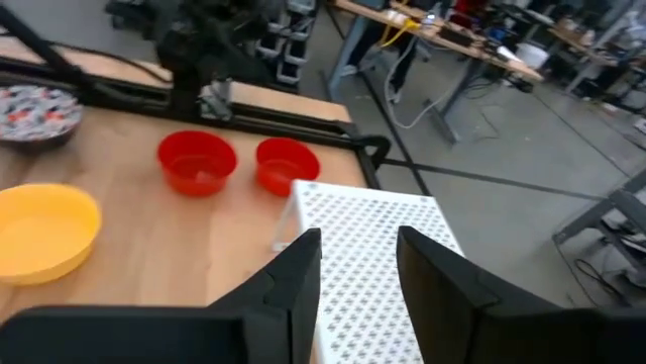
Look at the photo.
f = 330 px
Width-wise, the glossy red mini bowl at pixel (196, 156) comes in at 11.4 centimetres.
Between the yellow bowl at pixel (50, 213) and the glossy red mini bowl at pixel (196, 156), the one more in the foreground is the yellow bowl.
